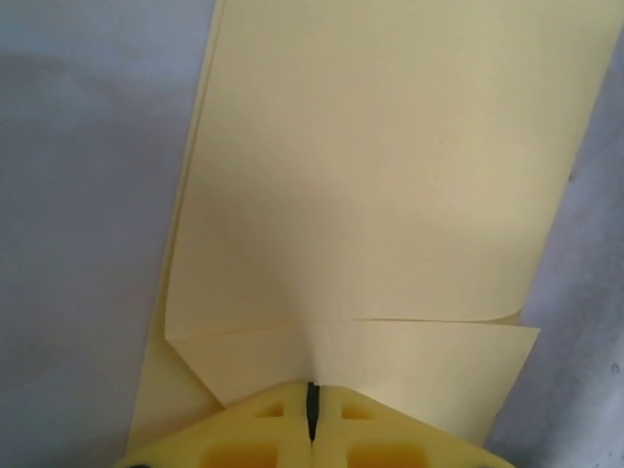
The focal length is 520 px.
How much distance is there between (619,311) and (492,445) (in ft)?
0.243

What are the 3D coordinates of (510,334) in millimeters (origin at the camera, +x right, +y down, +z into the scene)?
(53, 27, 138)

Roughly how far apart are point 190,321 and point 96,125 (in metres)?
0.031

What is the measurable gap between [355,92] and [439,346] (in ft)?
0.213

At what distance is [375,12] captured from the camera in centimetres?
7.9

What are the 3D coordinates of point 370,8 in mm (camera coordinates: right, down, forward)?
(9, -34, 78)

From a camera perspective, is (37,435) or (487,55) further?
(487,55)

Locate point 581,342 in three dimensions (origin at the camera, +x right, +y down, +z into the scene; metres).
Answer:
(0.089, 0.036, 0.171)

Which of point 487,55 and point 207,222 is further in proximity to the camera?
point 487,55

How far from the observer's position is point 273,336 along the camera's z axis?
0.284 ft

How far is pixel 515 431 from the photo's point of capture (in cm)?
16.1

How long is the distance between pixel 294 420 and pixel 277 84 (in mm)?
49

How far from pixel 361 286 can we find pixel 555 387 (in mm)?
109

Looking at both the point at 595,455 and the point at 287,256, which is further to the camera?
the point at 595,455

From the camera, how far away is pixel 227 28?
66mm

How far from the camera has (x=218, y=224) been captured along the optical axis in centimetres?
7.4

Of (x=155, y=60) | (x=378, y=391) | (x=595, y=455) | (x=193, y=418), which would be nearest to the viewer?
(x=155, y=60)

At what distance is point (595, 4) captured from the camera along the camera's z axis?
4.54 inches

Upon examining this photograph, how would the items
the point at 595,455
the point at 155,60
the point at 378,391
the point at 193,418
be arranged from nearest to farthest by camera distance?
the point at 155,60, the point at 193,418, the point at 378,391, the point at 595,455

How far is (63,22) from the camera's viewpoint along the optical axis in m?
0.055

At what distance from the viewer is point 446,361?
0.401 feet

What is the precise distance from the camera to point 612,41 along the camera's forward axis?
12.6cm
